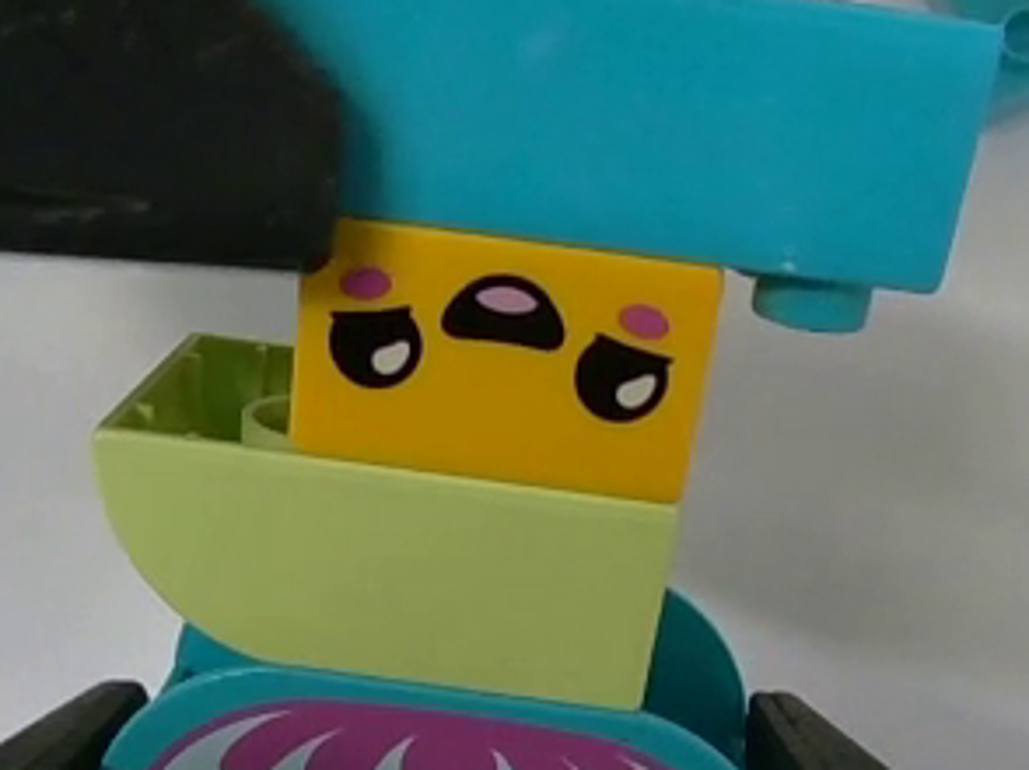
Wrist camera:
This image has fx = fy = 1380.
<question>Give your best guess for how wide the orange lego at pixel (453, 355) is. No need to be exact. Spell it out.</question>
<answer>Two centimetres</answer>
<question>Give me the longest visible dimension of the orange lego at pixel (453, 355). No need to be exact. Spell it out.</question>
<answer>Three centimetres</answer>
